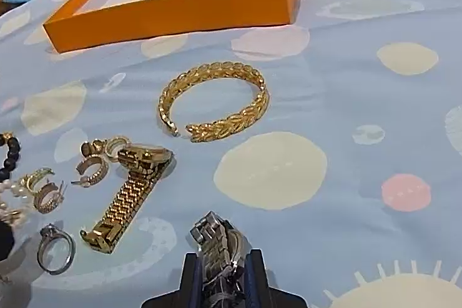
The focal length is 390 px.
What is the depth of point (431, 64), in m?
0.18
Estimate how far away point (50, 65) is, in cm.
30.1
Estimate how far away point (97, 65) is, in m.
0.27
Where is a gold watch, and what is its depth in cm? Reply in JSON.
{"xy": [147, 163], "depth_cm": 17.6}
